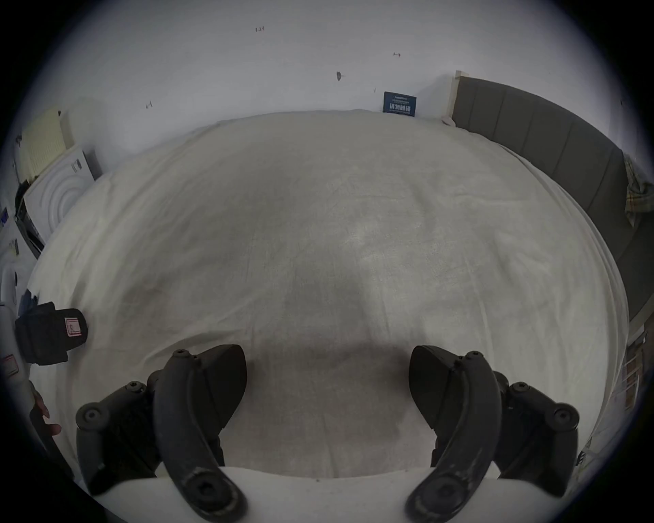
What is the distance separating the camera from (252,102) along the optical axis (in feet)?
2.129

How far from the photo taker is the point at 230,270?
0.126 metres

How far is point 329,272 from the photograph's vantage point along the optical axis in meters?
0.126

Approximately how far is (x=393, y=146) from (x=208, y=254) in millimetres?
321

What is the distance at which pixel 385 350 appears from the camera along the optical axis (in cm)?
9.6

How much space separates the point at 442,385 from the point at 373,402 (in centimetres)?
3.5

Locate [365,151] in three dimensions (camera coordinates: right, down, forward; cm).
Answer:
(5.8, -16.8, 26.1)

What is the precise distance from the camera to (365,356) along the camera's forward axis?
95mm

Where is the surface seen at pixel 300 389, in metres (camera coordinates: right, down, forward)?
(-0.013, 0.064, 0.083)

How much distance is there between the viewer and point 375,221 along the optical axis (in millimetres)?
158

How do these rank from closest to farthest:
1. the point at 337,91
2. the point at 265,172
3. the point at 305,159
1. the point at 265,172
2. the point at 305,159
3. the point at 337,91

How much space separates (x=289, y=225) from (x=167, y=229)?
13.2 cm

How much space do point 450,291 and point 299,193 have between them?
15.8 centimetres

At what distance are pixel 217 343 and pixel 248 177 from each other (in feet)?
0.627

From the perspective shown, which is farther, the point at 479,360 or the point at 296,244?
the point at 296,244

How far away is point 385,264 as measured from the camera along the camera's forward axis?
0.131 meters

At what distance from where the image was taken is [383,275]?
126 mm

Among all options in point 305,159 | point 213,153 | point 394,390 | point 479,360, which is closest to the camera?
point 479,360

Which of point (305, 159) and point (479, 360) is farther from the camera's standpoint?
point (305, 159)

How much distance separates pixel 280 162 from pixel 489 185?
12.58 inches

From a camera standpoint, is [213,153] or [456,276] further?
[213,153]

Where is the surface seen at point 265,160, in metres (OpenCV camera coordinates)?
(-0.088, -0.144, 0.242)

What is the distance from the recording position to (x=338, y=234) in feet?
0.485
